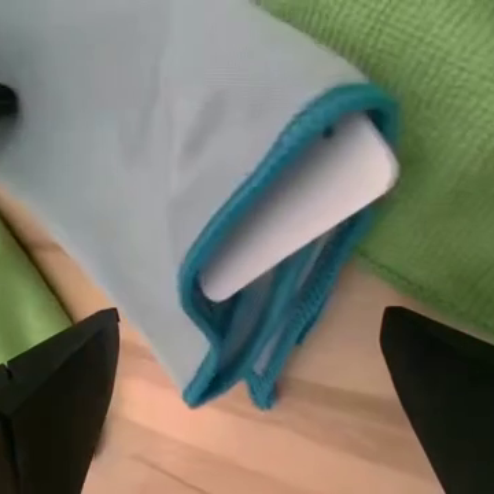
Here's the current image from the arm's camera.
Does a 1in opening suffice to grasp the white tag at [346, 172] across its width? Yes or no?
Yes
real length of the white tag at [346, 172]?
4.8cm
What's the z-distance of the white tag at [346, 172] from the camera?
8.6cm
